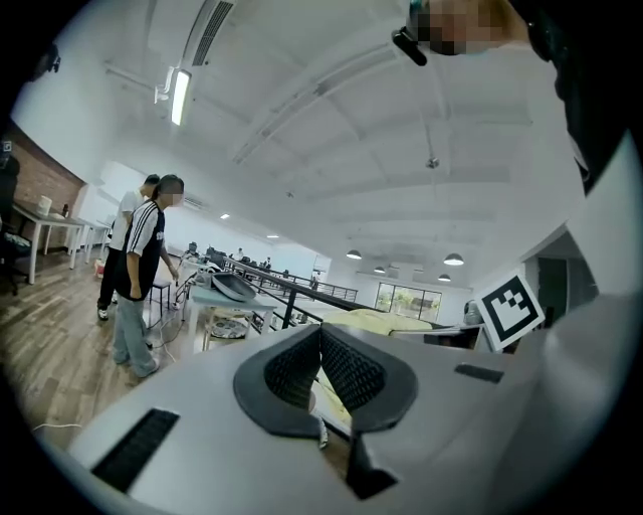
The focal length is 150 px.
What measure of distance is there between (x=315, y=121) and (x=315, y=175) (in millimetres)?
1587

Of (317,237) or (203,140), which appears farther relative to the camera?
(317,237)

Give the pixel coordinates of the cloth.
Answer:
[373, 319]

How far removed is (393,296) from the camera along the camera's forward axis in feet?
20.712

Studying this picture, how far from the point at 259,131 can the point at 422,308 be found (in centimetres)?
806.2

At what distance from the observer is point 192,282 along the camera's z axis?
1155mm

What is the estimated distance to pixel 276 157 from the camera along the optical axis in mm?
3159

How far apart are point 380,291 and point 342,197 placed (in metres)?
4.618

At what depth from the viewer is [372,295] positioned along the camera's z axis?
6.609 meters

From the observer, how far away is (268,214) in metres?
4.172

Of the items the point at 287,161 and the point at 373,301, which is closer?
the point at 287,161

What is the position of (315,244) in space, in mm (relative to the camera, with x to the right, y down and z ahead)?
(-144, -325, 5716)

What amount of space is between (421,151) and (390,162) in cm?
67.0

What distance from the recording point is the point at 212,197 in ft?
9.926

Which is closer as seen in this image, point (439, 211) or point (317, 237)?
point (439, 211)

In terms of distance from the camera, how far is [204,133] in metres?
2.250

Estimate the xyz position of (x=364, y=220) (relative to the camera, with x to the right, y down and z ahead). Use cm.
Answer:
(158.6, -116.6, 519.0)

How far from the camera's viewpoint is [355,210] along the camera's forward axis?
16.117 ft
